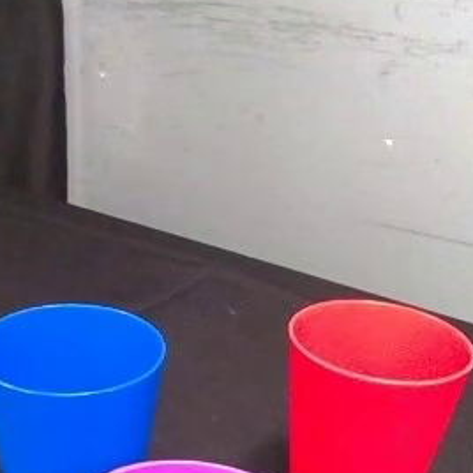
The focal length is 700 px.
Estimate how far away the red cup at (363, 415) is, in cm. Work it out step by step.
True span ≈ 5.5 cm
Opposite edges: (290, 384), (437, 448)
Span in pixels = sqrt((437 - 290)^2 + (448 - 384)^2) = 160 px
Depth = focal length * true span / span in pixels = 700 * 5.5 / 160 = 24.1 cm
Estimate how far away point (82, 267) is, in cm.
50.2
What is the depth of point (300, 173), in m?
0.794
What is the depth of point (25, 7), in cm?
87.0
